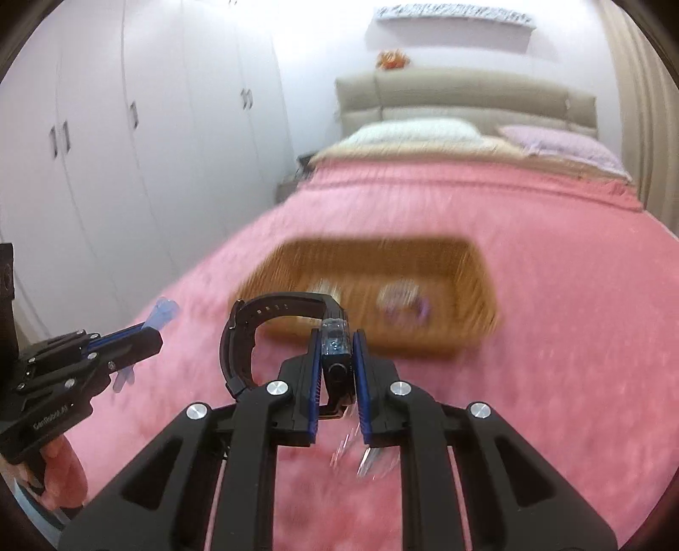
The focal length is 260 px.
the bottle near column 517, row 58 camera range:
No bottle in view
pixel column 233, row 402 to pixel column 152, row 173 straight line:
118.1 cm
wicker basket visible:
Y
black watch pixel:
column 271, row 304
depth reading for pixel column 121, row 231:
81.4 cm
